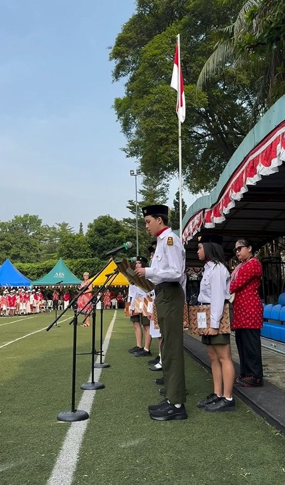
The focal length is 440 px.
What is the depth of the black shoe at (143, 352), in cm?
872.7
